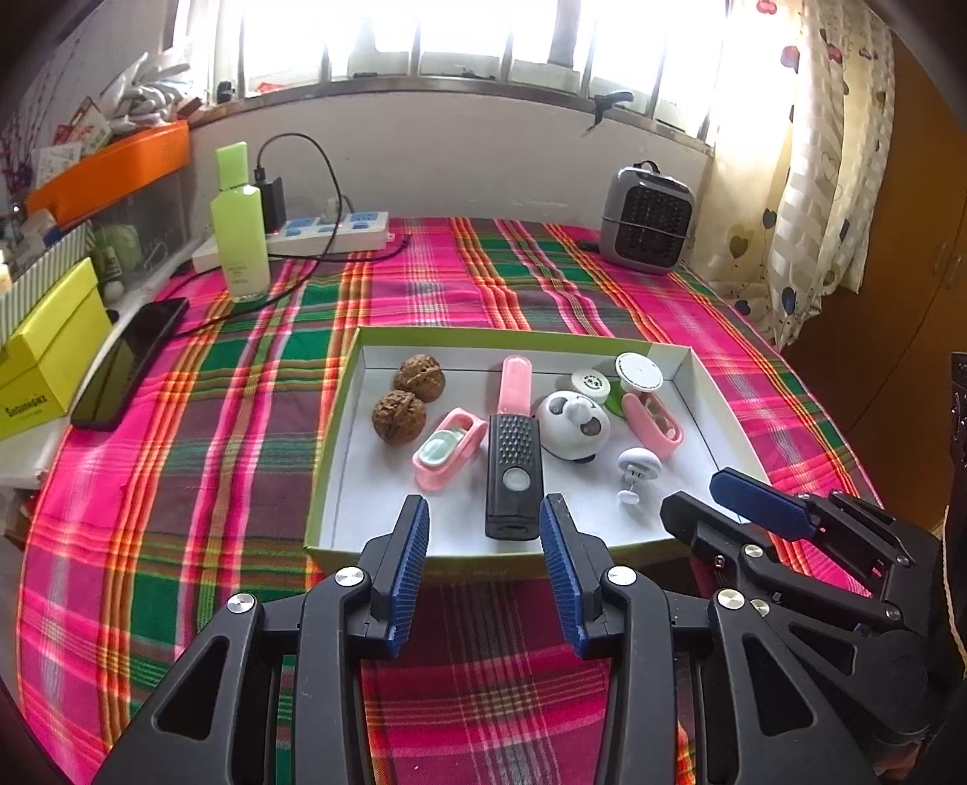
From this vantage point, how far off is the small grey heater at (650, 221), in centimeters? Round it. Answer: Approximately 38 centimeters.
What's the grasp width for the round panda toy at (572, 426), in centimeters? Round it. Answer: Approximately 5 centimeters.
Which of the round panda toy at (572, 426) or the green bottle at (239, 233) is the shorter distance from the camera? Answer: The round panda toy.
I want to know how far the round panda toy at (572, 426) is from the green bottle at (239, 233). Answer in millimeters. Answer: Approximately 316 millimeters.
